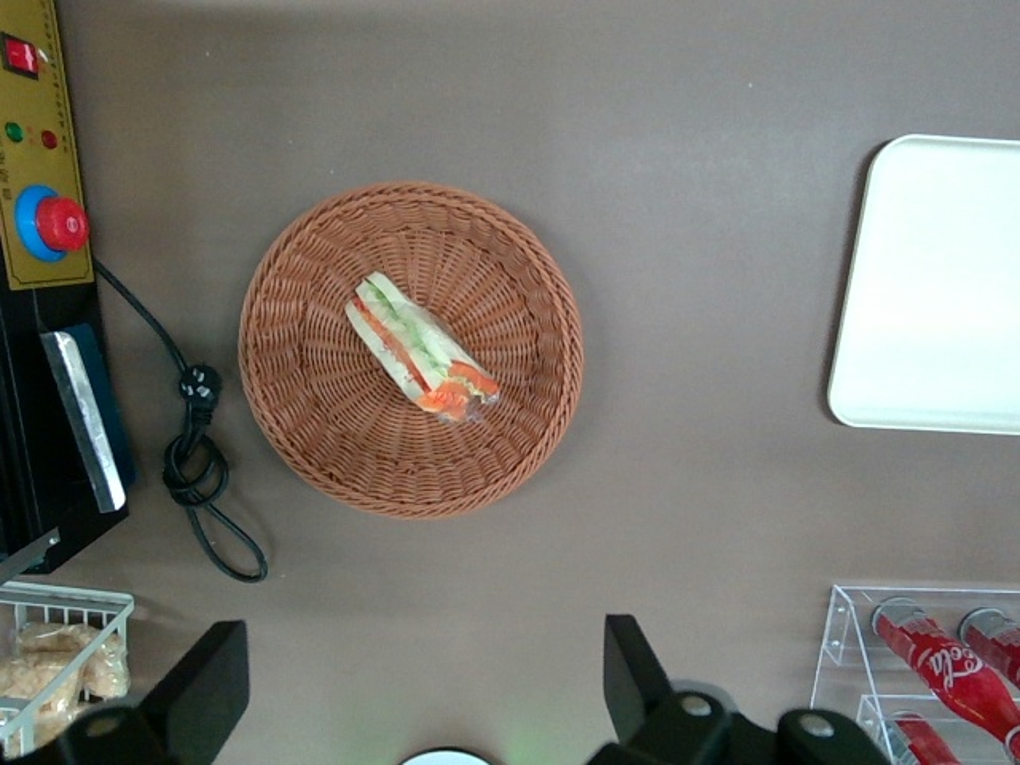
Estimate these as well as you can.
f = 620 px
Would cropping away the left half of the photo leave the part of the basket at 311,413 in it?
no

To slip past the basket at 311,413 without contact, should the gripper travel along the right or left part of the frame?
right

